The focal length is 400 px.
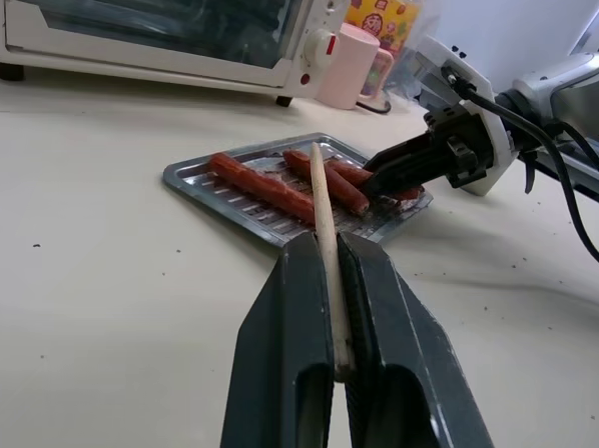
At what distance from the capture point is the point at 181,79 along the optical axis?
366 mm

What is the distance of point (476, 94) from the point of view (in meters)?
0.299

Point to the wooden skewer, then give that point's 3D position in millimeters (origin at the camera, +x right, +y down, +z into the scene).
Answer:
(321, 203), at (6, -6, 122)

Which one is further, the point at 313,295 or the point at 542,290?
the point at 542,290

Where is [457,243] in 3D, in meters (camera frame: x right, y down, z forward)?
(0.136, 0.017, 0.342)

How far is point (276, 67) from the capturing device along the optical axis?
440mm

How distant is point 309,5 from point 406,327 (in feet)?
1.447

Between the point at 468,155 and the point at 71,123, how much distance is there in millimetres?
294

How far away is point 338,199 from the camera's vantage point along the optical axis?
31.7 centimetres

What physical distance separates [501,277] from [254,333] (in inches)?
12.02

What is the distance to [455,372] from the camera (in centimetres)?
6.1

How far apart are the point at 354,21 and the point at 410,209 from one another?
1.444ft

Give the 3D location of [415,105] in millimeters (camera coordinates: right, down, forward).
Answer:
(241, -249, 824)

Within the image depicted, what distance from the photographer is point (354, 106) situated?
63.5 centimetres

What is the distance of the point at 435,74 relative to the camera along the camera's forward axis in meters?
0.318

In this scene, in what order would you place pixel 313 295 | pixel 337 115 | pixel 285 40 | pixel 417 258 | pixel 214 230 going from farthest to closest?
pixel 337 115 > pixel 285 40 > pixel 417 258 > pixel 214 230 > pixel 313 295

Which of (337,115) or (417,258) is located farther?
(337,115)

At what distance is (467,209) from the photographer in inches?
16.75
